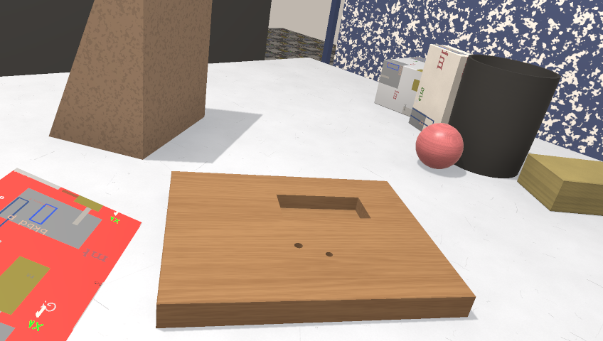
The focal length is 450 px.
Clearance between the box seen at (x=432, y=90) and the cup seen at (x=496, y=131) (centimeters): 0.9
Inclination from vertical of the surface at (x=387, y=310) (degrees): 0
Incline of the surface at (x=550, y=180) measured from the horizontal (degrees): 90
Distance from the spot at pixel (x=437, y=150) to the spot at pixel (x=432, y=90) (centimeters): 12.3
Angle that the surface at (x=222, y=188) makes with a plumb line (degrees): 90
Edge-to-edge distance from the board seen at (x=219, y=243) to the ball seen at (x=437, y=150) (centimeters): 7.7
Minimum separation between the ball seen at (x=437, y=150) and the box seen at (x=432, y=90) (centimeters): 5.6
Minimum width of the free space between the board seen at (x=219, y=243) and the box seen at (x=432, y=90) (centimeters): 17.2
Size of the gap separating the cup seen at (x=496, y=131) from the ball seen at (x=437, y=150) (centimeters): 0.6
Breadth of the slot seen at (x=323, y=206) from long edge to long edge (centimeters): 2.7
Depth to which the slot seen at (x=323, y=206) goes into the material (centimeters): 1.0
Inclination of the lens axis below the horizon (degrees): 25
